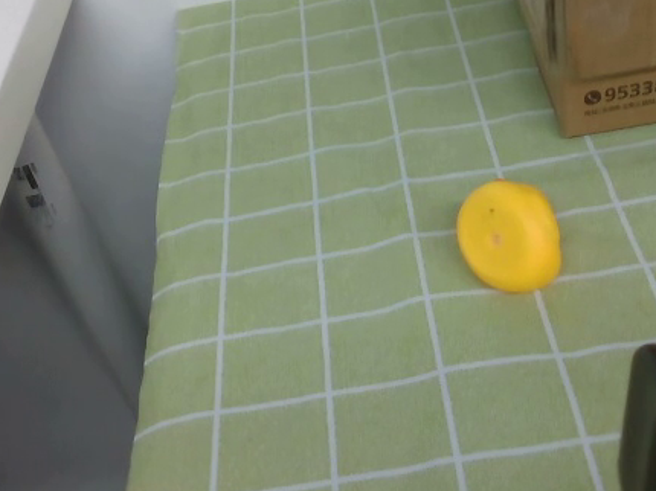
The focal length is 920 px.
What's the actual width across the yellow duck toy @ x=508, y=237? 1.9 inches.
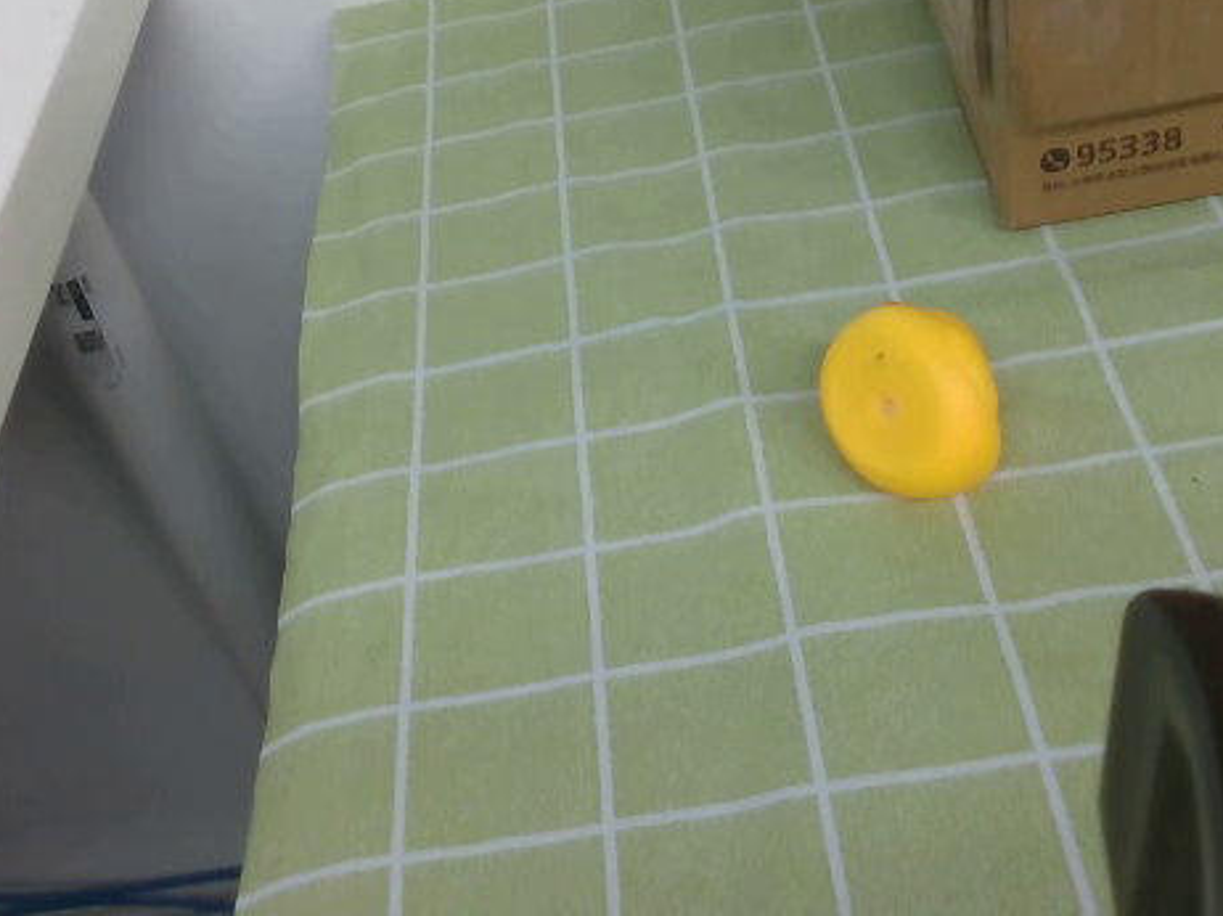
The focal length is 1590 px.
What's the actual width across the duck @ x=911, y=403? 1.9 inches.
